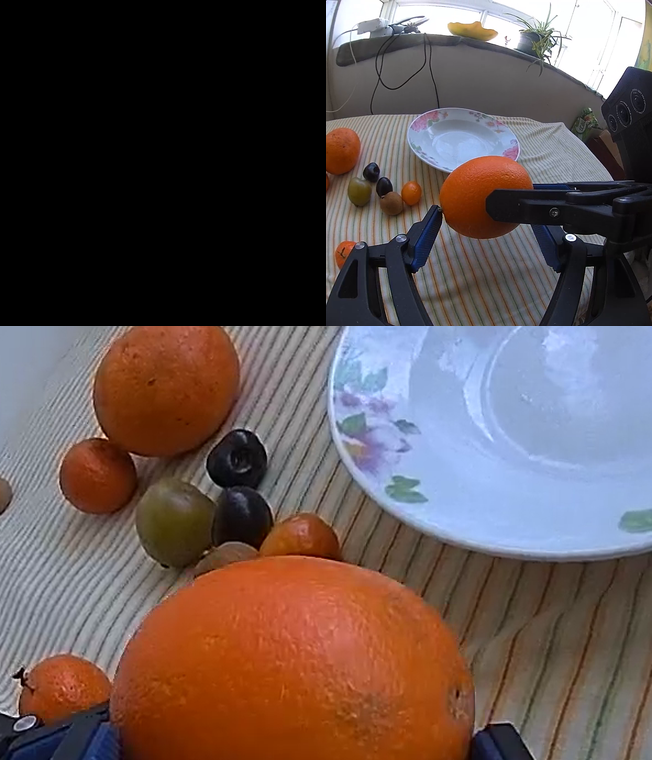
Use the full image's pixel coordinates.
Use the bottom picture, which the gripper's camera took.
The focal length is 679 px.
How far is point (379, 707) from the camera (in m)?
0.102
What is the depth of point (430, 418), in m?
0.205
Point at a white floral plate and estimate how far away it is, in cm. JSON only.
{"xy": [608, 350], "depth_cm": 19.0}
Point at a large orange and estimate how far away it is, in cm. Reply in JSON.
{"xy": [294, 712], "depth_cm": 10.0}
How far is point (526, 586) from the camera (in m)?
0.172
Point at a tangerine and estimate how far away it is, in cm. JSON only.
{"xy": [64, 687], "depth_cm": 22.4}
